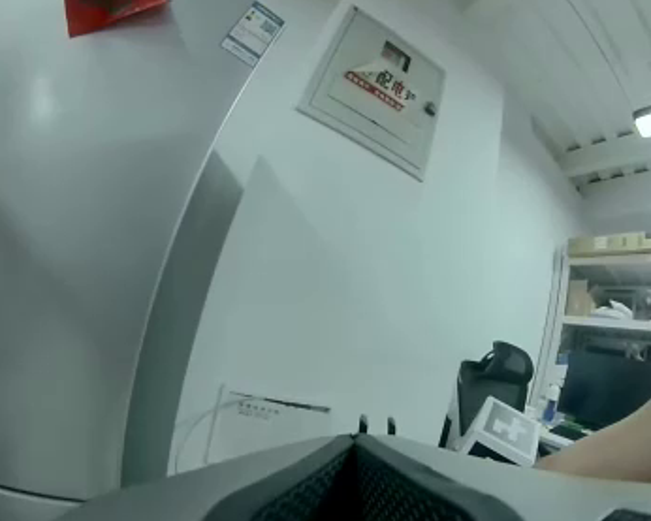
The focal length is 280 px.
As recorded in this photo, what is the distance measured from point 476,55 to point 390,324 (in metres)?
1.395

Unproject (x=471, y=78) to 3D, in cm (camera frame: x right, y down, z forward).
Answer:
(65.0, -86.7, 111.1)

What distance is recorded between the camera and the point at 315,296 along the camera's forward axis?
75.6cm

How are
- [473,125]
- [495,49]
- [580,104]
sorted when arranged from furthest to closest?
[580,104] → [495,49] → [473,125]

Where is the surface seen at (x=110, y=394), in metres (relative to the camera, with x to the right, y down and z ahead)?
(-0.286, 0.166, 0.304)

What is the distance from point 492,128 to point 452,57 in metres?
0.373

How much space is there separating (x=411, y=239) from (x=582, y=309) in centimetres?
152.7

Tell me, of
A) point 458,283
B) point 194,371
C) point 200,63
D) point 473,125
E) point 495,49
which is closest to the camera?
point 200,63

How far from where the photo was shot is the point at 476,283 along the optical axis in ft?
3.284

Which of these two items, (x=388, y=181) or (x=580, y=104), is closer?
(x=388, y=181)

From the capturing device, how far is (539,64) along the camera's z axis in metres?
1.354

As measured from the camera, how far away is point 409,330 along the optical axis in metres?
0.863

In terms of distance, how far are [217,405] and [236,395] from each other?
5.2 cm

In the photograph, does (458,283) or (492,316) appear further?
(492,316)

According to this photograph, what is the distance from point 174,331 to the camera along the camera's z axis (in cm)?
62.8

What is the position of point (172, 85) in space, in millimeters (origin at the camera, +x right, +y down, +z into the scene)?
(-215, -245, 348)

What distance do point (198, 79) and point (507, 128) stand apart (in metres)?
1.870

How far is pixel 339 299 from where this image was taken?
78.0cm

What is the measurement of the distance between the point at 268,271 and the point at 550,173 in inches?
87.59

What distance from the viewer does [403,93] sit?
3.039ft

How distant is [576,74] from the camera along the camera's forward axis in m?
1.261

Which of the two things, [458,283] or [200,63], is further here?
[458,283]

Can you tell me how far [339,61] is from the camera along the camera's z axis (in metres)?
0.840
